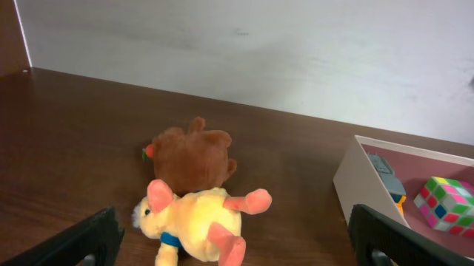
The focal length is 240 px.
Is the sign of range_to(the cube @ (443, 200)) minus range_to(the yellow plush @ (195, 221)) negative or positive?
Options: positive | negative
positive

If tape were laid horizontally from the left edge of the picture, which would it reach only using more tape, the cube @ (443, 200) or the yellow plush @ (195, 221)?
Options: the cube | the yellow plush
the cube

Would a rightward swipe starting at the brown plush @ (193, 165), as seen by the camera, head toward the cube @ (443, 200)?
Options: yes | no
yes

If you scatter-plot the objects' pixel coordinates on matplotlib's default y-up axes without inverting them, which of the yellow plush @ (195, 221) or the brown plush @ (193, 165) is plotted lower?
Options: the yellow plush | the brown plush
the brown plush

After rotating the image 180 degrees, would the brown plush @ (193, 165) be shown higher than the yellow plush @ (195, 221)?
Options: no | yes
no

